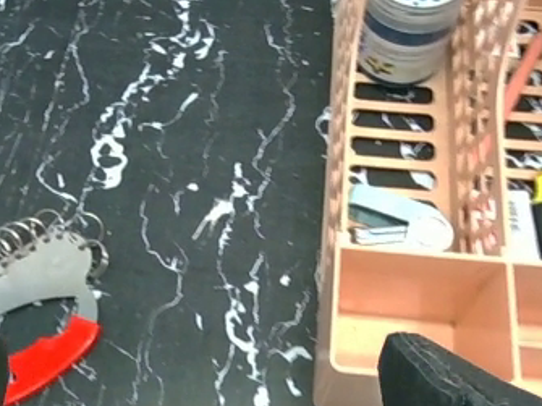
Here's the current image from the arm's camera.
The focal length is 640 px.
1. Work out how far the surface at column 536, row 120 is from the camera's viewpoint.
Approx. 45.9 cm.
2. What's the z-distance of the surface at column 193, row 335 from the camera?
Approx. 37.7 cm.
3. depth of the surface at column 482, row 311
Approx. 33.4 cm.
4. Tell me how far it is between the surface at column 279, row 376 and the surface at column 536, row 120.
Approx. 25.5 cm.
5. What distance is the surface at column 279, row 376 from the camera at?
Approx. 36.6 cm.
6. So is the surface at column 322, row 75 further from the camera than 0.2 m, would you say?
Yes.
